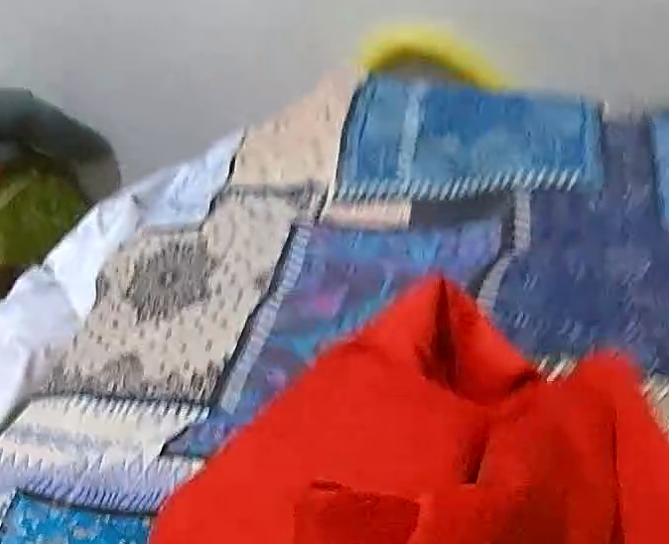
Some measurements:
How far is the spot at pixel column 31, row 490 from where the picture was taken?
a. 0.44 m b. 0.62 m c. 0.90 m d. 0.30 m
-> a
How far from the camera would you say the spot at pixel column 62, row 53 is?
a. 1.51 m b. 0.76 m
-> a
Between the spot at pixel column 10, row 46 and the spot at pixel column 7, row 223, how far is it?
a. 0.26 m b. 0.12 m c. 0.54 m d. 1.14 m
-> c
